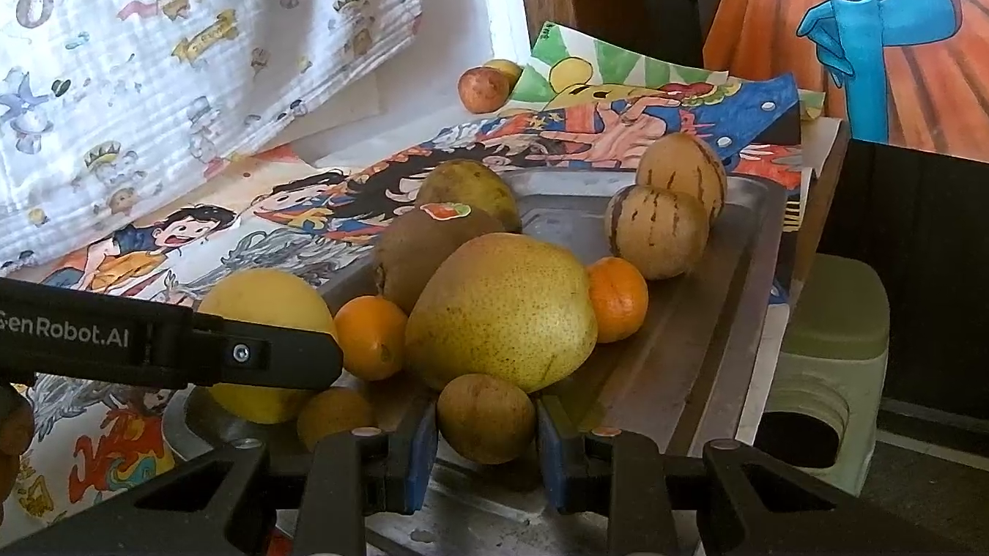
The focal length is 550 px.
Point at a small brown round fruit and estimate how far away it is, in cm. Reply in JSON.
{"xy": [486, 416], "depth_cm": 13.1}
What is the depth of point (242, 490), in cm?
6.8
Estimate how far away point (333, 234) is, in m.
0.36
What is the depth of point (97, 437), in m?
0.18
